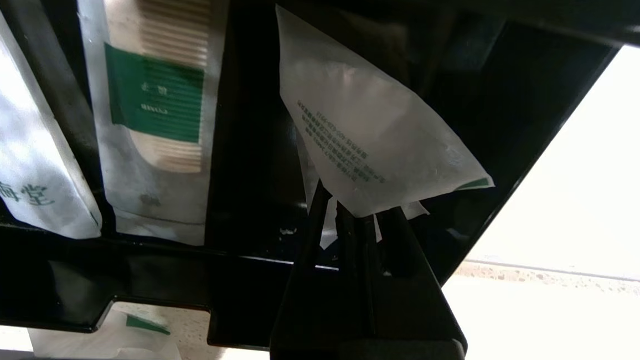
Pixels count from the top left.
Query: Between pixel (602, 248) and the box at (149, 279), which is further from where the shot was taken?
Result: pixel (602, 248)
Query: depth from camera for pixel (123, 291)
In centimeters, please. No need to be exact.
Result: approx. 16 centimeters
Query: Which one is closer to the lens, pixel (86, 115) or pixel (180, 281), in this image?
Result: pixel (86, 115)
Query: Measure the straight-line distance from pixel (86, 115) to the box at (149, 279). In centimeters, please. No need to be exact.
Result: approx. 8 centimeters
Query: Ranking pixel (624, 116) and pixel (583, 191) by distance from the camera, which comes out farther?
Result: pixel (583, 191)
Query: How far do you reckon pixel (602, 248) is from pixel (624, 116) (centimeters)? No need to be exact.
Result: approx. 9 centimeters
